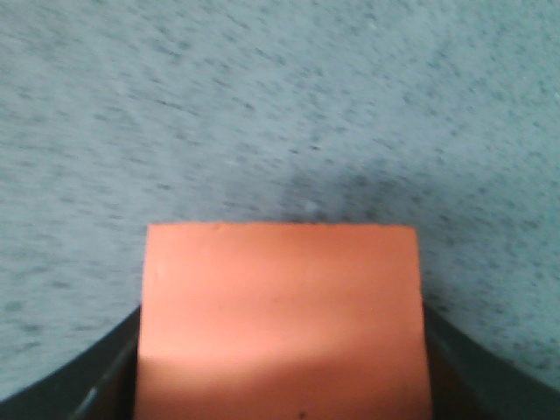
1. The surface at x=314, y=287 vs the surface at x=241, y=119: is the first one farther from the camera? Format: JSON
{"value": false}
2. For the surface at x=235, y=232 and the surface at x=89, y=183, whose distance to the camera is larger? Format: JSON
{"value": "surface at x=89, y=183"}
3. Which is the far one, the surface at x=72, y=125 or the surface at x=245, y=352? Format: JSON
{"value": "surface at x=72, y=125"}
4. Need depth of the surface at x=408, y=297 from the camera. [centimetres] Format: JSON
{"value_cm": 9}
